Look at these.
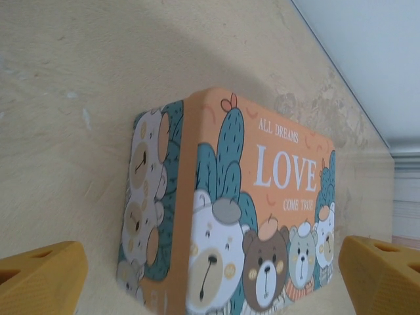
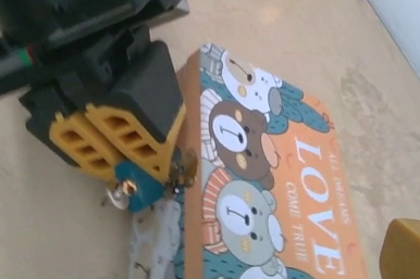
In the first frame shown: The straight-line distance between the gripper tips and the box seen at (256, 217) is 7 centimeters.
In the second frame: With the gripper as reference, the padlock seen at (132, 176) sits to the left.
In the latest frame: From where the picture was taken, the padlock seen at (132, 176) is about 21 centimeters away.
